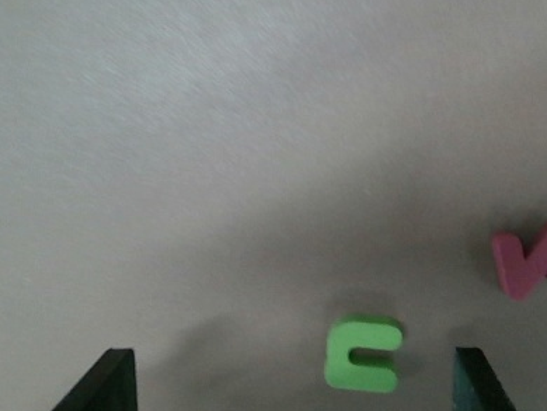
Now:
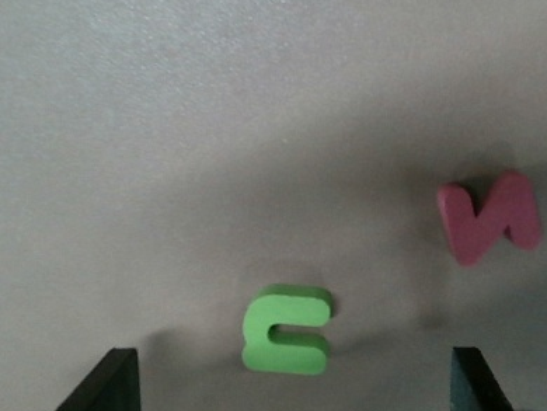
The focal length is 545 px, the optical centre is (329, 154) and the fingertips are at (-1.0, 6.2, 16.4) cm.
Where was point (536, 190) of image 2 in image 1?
out of view
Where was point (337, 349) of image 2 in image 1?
[406, 371]
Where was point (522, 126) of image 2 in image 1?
out of view
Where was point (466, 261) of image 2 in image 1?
[515, 297]
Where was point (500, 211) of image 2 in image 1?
[545, 255]
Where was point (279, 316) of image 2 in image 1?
[358, 341]
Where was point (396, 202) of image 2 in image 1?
[456, 246]
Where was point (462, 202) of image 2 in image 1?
[514, 247]
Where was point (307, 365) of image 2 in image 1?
[381, 384]
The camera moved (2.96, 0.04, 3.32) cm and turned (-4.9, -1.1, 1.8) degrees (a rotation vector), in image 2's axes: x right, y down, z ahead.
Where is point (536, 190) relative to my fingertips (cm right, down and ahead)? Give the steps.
In image 1: out of view, so can't triangulate
Depth by eye ≈ 15.4 cm
Right of the camera = (x - centre x) * depth / focal length = (536 - 329) * 15.4 / 545 = 5.8 cm
Down from the camera = (y - centre y) * depth / focal length = (190 - 154) * 15.4 / 545 = 1.0 cm
Offset = (right, down, depth) - fingertips = (5.8, 1.0, 15.4) - (-1.0, 6.2, 16.4) = (6.8, -5.2, -1.0) cm
Would the fingertips close on that exact spot? no
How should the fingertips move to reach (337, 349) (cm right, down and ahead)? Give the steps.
In image 1: (406, 371)
Lens distortion: small
With the camera's turn undone = (406, 371) rotated by (4.9, 1.1, -1.8) degrees = (420, 317)
Disparity in x = 420 - 337 = 83 px
Pixels from centre = 420 - 329 = 91 px
Depth = (focal length * move right - pixels from centre * move ahead) / disparity = (545 * 2.96 - 91 * 3.32) / 83 = (1613.2 - 302.12) / 83 = 1311.08 / 83 = 15.8 cm
Right of the camera = (x - centre x) * depth / focal length = (337 - 329) * 15.8 / 545 = 0.2 cm
Down from the camera = (y - centre y) * depth / focal length = (349 - 154) * 15.8 / 545 = 5.7 cm
Offset = (right, down, depth) - fingertips = (0.2, 5.7, 15.8) - (-1.0, 6.2, 16.4) = (1.2, -0.5, -0.6) cm
Would the fingertips close on that exact spot? yes
